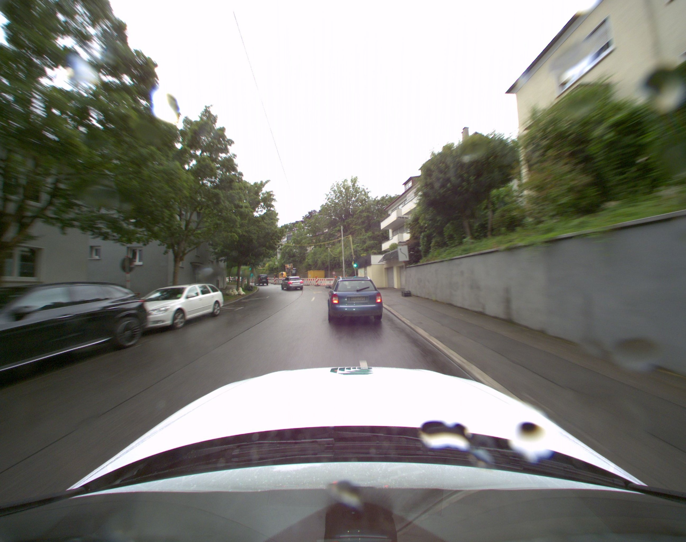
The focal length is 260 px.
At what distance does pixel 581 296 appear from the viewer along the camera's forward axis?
464cm

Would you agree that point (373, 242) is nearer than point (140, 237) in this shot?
No

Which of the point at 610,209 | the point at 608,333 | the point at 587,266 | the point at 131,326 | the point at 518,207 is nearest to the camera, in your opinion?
the point at 608,333

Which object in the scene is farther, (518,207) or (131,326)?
(518,207)

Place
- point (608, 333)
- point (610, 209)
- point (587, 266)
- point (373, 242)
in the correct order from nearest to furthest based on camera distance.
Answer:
point (608, 333) → point (587, 266) → point (610, 209) → point (373, 242)

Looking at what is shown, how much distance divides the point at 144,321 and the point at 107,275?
14459 mm

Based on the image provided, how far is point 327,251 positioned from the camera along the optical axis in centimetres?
4781

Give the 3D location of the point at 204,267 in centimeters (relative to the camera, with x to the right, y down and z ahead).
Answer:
(-1344, -15, 2405)

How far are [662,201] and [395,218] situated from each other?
995 inches

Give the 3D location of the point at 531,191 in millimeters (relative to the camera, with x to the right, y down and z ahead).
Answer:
(4690, -1958, 6545)

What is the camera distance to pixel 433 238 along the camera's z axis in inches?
577

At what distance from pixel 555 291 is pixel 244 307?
521 inches

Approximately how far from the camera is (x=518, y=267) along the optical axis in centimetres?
628

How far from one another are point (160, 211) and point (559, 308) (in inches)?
488

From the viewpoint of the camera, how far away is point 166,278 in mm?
17344

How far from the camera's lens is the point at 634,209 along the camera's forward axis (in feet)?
13.9

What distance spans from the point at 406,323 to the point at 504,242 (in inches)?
158

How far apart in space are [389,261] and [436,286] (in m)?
13.2

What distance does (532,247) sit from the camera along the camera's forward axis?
5.64 meters

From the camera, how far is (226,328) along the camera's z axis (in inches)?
305

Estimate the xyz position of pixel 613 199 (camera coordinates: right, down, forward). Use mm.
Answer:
(5849, -1515, 5654)

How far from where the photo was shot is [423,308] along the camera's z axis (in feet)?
31.3
